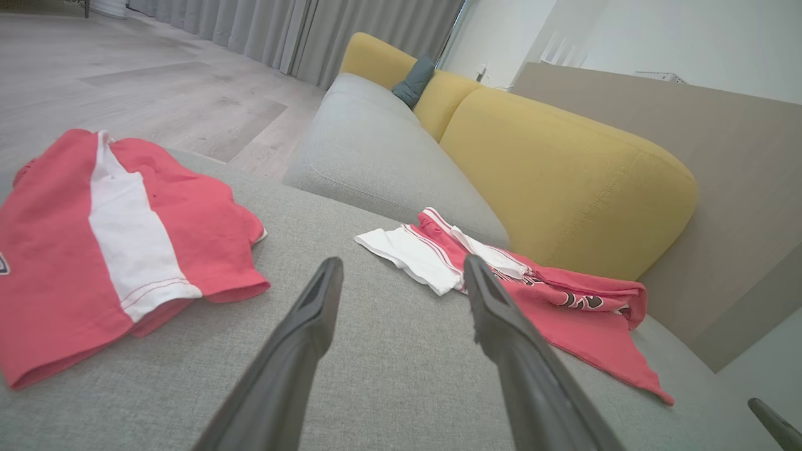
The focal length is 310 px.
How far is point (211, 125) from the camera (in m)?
1.376
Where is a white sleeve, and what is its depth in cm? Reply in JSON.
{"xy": [427, 273], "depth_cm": 34.3}
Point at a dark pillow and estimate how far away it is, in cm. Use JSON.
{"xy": [408, 89], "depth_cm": 231.1}
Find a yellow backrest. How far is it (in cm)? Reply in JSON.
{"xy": [589, 193], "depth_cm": 67.4}
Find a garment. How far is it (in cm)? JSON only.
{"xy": [129, 233], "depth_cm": 19.4}
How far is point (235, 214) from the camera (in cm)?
25.1
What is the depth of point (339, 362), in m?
0.222
